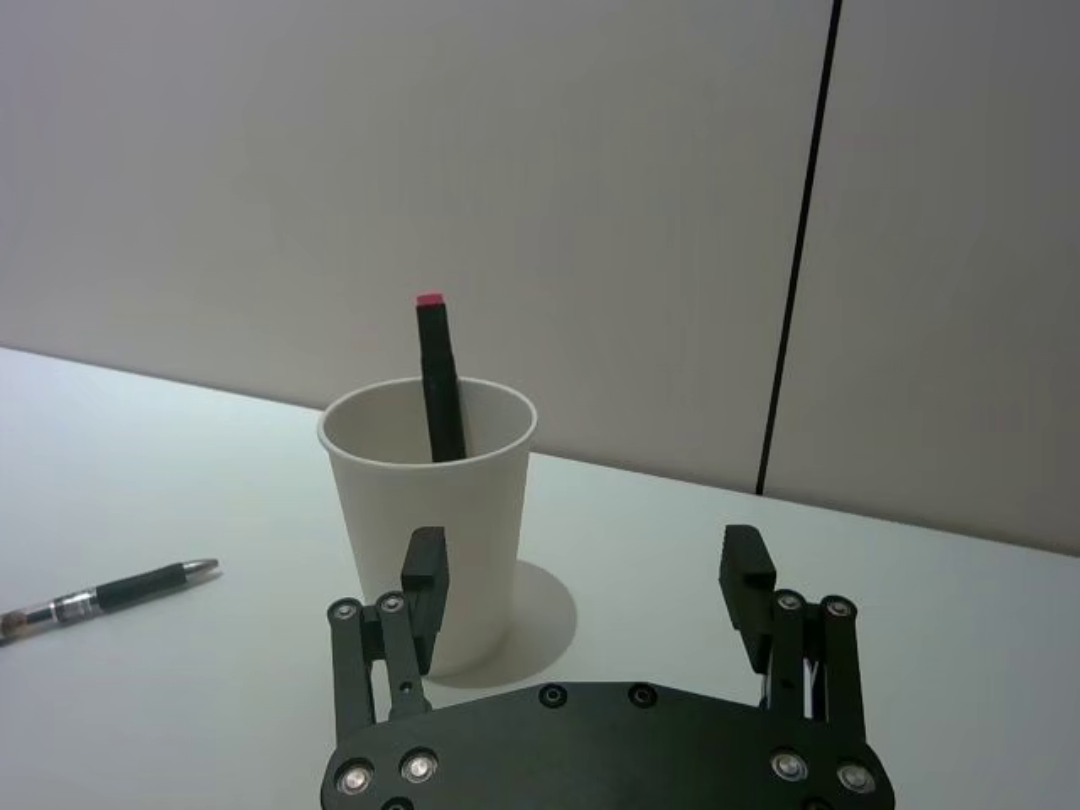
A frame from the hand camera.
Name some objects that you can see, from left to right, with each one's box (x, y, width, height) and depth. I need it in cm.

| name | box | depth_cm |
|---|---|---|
| black pen | [0, 559, 218, 84] | 31.8 |
| white paper cup | [317, 378, 220, 297] | 30.2 |
| black pen | [417, 292, 49, 170] | 29.6 |

